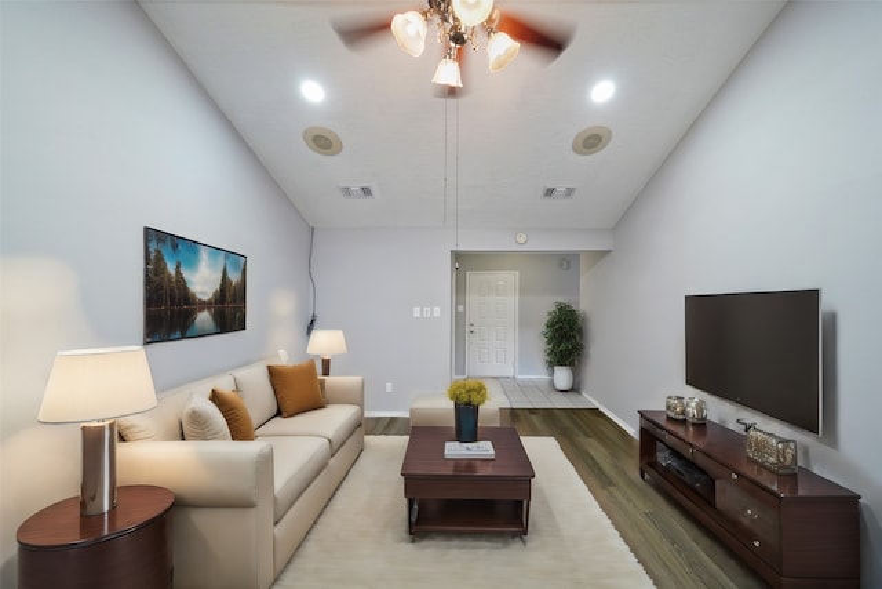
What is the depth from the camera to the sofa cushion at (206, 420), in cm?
210.6
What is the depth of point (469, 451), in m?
2.479
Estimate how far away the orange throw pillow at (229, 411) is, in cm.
240.8
